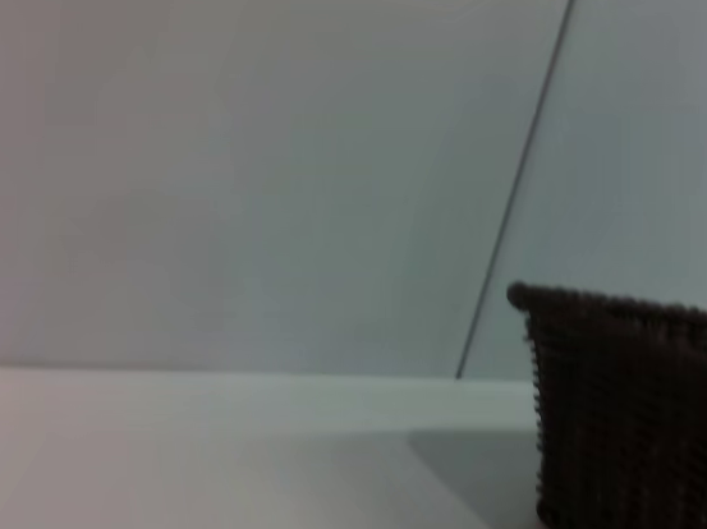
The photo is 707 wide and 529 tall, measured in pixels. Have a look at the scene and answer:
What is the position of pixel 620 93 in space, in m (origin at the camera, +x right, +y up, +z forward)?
(0.177, 0.113, 0.517)

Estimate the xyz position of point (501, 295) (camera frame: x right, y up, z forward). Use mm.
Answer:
(105, -22, 548)

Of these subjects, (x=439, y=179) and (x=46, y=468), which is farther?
(x=439, y=179)

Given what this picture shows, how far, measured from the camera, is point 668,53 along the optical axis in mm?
518

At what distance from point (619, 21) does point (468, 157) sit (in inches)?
5.09

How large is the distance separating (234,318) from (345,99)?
14.9cm

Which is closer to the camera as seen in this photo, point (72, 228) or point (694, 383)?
point (694, 383)

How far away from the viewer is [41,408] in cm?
41.1

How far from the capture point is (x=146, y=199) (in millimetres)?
433

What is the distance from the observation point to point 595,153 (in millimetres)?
527

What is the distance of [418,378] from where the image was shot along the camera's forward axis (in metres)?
0.559

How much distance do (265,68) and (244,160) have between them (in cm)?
5.3

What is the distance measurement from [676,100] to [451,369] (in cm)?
24.4

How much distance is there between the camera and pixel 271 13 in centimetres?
42.1

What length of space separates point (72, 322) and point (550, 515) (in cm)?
28.0

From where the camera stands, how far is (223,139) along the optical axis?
0.436 m

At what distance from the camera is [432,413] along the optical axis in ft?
1.689

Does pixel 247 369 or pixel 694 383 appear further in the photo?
pixel 247 369

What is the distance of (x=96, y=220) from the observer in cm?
42.8

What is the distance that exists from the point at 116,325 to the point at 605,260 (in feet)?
1.112

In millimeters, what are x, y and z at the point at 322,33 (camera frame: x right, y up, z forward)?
(-17, 129, 434)
